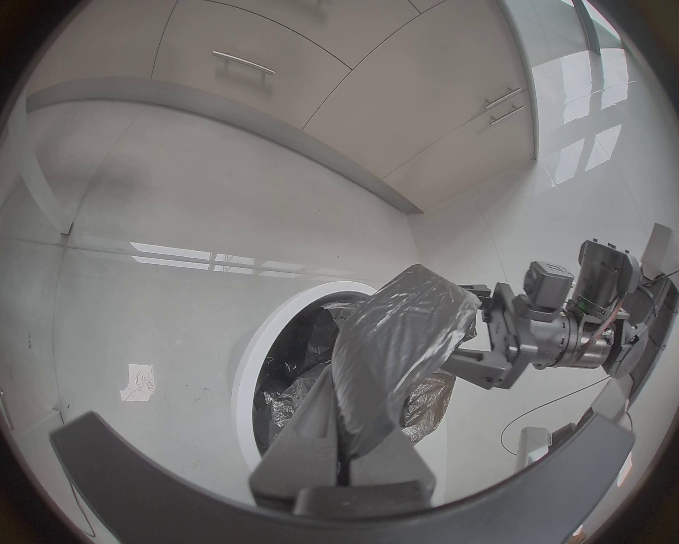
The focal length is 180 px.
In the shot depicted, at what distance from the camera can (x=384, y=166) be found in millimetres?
629

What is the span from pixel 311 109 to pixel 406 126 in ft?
0.976

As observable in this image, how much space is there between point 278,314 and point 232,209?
1.166 feet

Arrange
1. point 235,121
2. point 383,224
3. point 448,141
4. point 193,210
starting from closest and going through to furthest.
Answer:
point 193,210, point 235,121, point 448,141, point 383,224

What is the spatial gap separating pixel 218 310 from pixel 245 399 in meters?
0.262

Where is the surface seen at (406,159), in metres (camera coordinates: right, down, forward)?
(0.254, -0.425, 0.599)

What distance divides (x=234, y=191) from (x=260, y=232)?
12.5cm

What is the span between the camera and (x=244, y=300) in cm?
33.9

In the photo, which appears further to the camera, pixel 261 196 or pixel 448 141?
pixel 448 141

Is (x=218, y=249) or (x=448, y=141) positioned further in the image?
(x=448, y=141)

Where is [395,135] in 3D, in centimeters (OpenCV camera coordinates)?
(18.5, -44.6, 49.2)

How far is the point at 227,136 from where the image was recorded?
0.404 meters

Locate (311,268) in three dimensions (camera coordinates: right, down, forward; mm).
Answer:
(-72, -12, 474)

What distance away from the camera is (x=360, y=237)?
659 millimetres

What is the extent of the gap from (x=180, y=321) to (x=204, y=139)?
18.17 inches

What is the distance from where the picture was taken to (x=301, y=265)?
45.8cm

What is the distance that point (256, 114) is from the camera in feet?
1.294

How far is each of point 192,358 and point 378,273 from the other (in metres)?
0.605

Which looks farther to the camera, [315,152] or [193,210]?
[315,152]

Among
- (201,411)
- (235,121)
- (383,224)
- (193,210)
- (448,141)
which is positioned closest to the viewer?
(201,411)

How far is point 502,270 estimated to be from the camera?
25.55 inches

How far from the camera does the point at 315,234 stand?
1.707ft

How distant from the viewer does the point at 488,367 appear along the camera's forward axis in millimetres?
105
